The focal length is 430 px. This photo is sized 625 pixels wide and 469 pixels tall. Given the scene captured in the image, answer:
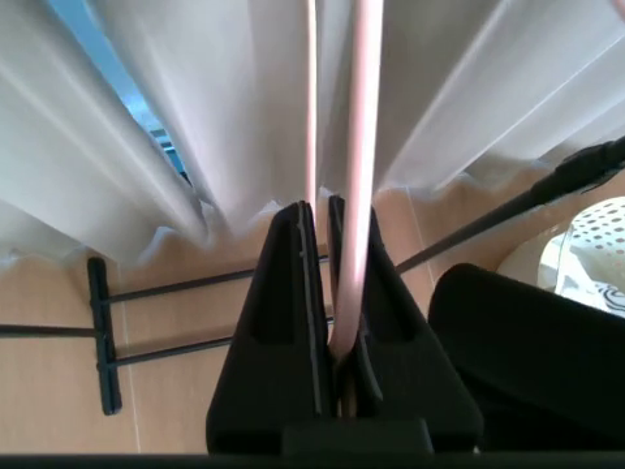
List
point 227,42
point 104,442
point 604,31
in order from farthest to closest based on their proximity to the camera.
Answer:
point 104,442 → point 604,31 → point 227,42

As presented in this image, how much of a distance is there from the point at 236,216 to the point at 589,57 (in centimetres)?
73.8

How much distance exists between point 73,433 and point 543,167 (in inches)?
58.34

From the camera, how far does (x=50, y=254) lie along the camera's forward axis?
3.469ft

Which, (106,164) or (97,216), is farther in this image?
(97,216)

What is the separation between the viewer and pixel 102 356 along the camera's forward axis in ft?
3.463

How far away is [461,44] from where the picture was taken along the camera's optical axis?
52.7 centimetres

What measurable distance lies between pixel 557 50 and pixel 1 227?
3.334ft

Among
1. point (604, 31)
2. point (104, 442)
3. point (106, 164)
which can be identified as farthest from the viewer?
point (104, 442)

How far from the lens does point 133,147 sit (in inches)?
22.10

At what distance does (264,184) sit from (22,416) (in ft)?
2.806

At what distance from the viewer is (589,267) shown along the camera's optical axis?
113.1cm

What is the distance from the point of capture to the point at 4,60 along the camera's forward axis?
16.96 inches

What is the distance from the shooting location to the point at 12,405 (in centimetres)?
103.7

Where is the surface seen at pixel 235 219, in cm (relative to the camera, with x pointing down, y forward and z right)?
(-3.8, 104.4, -19.2)

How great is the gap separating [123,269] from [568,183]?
1.068 metres

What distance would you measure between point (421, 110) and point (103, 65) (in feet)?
1.482

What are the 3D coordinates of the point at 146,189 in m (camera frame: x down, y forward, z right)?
(-0.079, 0.729, -0.291)

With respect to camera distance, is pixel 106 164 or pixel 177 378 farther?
pixel 177 378

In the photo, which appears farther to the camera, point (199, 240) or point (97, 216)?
point (199, 240)

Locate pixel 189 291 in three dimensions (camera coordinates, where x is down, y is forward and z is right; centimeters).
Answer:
(15.3, 114.0, -33.5)

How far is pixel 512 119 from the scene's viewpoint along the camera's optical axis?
31.59 inches

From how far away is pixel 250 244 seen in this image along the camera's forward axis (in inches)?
46.78
